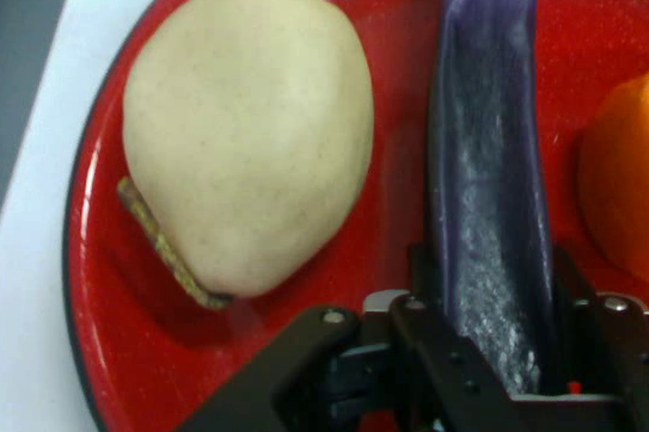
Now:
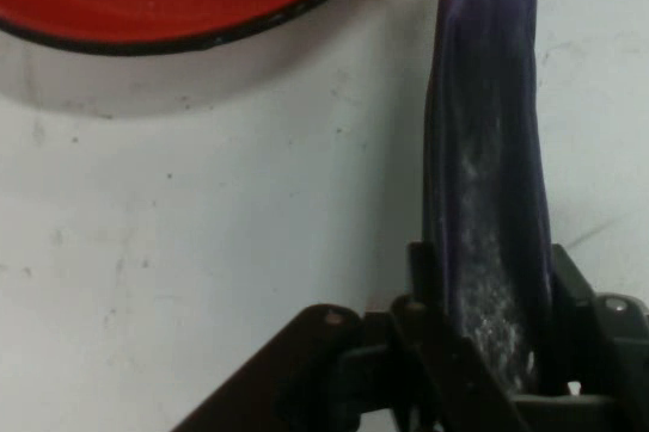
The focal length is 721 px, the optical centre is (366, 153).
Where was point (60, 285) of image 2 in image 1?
out of view
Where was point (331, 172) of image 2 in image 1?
out of view
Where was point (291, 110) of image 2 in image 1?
out of view
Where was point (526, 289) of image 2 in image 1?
moved
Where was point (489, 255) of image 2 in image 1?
moved
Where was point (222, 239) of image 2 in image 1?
out of view
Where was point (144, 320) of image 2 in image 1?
out of view
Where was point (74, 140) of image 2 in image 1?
out of view
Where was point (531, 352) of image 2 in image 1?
moved
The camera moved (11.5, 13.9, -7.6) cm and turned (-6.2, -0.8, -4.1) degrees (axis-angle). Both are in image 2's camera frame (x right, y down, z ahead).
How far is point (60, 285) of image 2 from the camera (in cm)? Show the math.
Same point in image 1: out of view, so can't triangulate
Estimated depth ≈ 26.5 cm
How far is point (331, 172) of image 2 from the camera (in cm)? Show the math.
Same point in image 1: out of view, so can't triangulate
Estimated depth ≈ 26.3 cm
